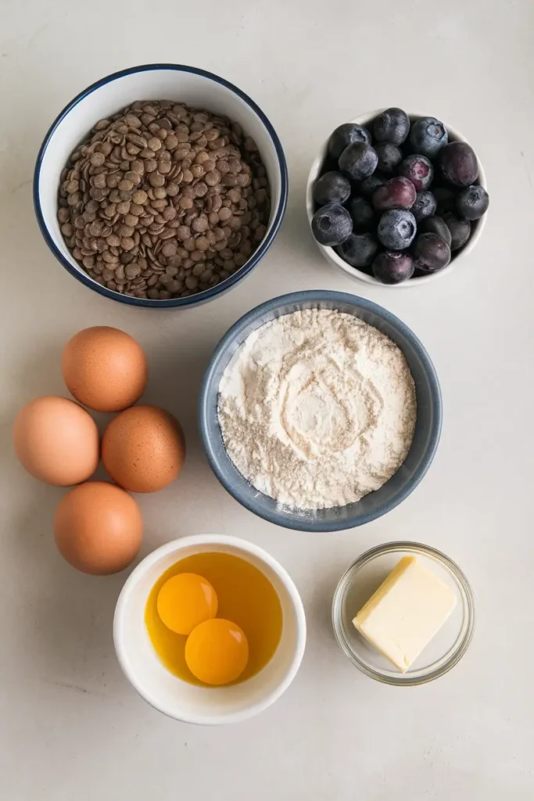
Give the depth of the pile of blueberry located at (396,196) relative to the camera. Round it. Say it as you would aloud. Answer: nineteen inches
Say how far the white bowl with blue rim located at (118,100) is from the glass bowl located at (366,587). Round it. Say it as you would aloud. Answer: eleven inches
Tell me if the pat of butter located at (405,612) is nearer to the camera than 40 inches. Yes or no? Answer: yes
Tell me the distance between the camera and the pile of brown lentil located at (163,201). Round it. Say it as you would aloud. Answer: twenty inches
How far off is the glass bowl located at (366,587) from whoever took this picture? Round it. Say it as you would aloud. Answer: twenty-one inches
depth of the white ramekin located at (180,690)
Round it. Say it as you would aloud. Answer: twenty inches
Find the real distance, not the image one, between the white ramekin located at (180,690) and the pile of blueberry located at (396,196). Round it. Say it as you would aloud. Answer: ten inches
